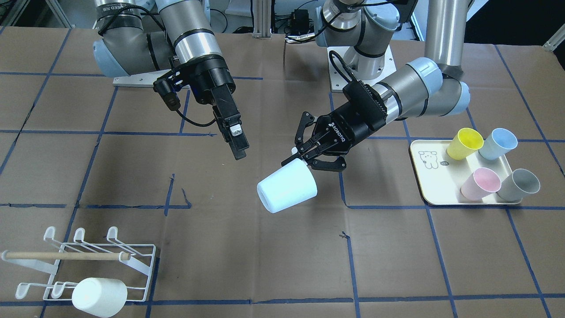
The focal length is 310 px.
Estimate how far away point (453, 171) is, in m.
0.939
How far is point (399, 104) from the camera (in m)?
0.545
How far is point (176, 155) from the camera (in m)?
0.927
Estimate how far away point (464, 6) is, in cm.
60.9
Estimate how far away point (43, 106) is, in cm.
99.0
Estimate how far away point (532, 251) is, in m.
0.829
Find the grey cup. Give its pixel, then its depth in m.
(521, 183), 0.882 m
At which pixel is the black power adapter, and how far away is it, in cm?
(301, 23), 221.8 cm
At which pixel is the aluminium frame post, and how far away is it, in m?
(262, 9), 1.093 m
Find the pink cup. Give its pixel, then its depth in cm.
(484, 182), 88.0 cm
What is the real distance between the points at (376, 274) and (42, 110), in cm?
112.0
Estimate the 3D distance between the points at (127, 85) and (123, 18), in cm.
50.1
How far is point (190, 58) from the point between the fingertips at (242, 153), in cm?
18.1
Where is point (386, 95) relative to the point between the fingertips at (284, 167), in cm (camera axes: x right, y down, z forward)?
17.5, -12.3, -2.2
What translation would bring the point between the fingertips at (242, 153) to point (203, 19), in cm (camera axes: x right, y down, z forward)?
-6.9, -23.5, -0.2
